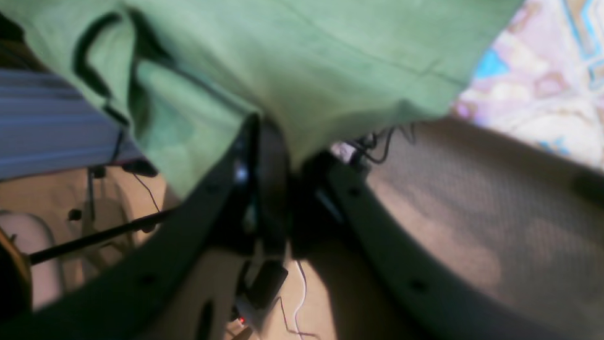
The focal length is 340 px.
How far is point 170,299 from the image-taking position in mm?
55

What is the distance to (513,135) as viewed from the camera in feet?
0.541

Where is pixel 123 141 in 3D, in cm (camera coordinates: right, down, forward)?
(-15.7, -2.5, 28.6)

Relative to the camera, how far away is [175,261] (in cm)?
6.2

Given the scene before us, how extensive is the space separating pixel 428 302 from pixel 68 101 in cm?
29.0

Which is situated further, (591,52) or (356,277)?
(591,52)

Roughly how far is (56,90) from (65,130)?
3.1 cm

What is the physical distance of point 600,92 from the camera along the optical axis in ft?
0.477

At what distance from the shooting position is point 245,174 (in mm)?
88

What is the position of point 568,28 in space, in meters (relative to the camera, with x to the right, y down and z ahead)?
(0.110, -0.059, 0.145)

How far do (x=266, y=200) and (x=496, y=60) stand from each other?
0.438ft

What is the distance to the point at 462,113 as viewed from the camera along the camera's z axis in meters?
0.170

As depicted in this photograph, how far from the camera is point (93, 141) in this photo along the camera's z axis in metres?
0.271

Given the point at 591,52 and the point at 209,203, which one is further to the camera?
the point at 591,52

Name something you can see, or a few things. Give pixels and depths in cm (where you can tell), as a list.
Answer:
- t-shirt [285, 15]
- table [595, 60]: 14.4 cm

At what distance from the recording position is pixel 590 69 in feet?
0.477

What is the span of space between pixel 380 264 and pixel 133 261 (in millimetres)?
46

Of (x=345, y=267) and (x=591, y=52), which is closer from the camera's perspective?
(x=345, y=267)
